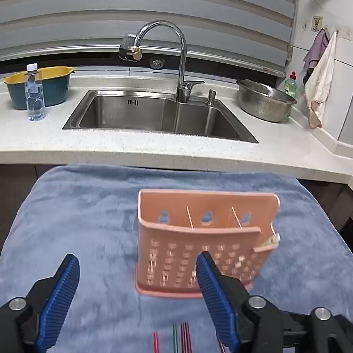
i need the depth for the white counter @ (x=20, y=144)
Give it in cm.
50cm.
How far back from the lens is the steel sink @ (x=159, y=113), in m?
1.00m.
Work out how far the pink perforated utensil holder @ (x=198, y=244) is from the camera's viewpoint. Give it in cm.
26cm.
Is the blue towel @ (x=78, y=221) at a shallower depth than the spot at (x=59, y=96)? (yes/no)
Yes.
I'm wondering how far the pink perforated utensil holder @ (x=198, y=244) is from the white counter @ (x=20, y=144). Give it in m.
0.51m.
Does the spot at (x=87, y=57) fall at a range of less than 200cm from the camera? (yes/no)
Yes.
